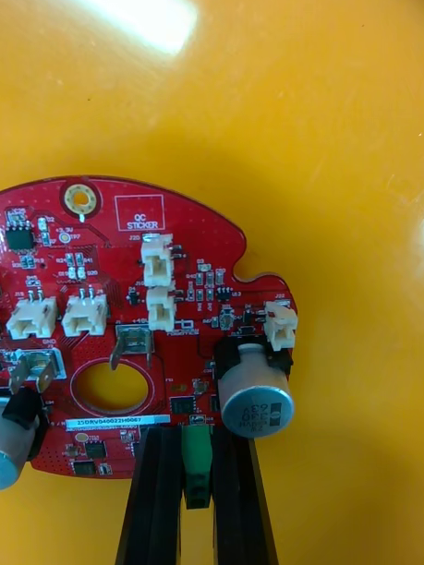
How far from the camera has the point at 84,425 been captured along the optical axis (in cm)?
9.6

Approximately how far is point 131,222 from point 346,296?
59mm

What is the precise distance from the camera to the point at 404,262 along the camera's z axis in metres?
0.09

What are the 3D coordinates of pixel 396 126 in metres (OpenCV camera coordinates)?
(0.042, -0.036, 0.082)

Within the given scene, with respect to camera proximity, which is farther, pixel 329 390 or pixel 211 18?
pixel 329 390

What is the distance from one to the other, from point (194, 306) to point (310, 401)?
0.169ft

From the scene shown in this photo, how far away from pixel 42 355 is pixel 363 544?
0.13m

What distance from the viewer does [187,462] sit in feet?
0.30

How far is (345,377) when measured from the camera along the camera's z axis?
0.10 metres

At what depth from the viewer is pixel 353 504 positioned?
12.3 cm

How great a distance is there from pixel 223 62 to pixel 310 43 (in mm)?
19

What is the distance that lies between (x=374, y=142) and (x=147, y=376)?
77mm

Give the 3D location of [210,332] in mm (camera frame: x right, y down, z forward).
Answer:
(0, 11, 83)

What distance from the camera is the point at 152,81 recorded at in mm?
76

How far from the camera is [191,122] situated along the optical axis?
0.260 feet

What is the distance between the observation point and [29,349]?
8.1 cm

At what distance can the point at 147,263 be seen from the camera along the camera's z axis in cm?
6.7

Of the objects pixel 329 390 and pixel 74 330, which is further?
pixel 329 390

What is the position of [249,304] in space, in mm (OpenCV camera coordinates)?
(8, 5, 81)

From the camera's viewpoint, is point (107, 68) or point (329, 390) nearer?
point (107, 68)
